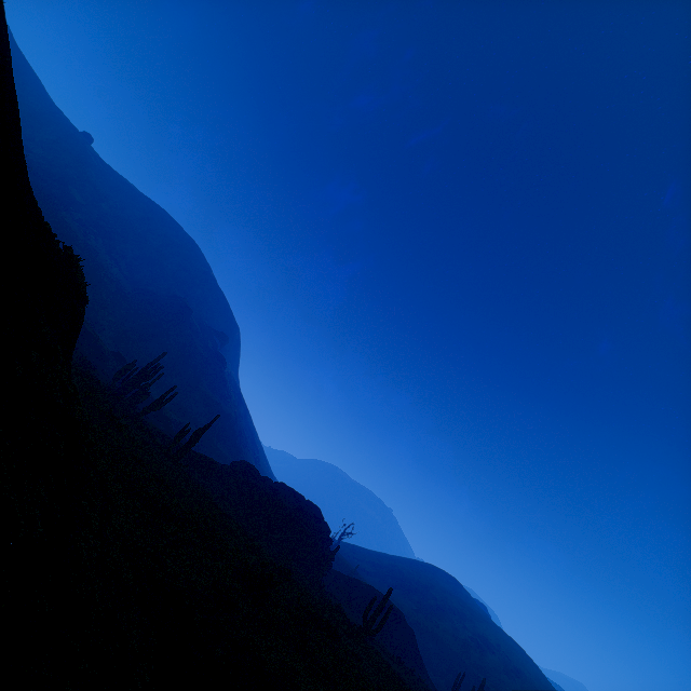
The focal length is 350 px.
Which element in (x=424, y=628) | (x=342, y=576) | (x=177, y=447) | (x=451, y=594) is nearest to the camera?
(x=177, y=447)

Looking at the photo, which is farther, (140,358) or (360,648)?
(140,358)

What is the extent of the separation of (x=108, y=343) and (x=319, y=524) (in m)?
43.5

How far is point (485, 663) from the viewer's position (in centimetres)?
5791

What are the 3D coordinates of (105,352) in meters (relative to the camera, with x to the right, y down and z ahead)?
(-30.05, 0.88, 43.22)

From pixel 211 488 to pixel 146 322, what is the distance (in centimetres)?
5095

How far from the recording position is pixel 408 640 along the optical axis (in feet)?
121

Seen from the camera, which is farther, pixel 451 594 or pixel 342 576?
pixel 451 594

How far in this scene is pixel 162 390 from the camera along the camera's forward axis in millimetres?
59500

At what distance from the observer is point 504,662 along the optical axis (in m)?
61.4

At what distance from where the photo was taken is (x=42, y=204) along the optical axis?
60281 mm

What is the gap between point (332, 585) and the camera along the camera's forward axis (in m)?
37.2

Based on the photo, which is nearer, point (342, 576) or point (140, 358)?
point (342, 576)

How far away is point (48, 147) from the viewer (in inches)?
2980

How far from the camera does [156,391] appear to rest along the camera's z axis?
187 feet

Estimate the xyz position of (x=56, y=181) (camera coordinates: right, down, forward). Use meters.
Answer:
(-57.37, -32.49, 68.62)

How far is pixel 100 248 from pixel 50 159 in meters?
22.4

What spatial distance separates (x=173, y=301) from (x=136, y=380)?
54979 millimetres

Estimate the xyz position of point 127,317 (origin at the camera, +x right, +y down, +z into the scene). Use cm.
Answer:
(-3999, -506, 6350)

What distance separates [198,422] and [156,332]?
66.0 feet

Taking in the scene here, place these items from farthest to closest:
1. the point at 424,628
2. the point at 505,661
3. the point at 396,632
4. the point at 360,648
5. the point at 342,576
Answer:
the point at 505,661, the point at 424,628, the point at 342,576, the point at 396,632, the point at 360,648

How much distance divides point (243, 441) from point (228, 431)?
10083 millimetres

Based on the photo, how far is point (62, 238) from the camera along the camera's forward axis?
58500 mm
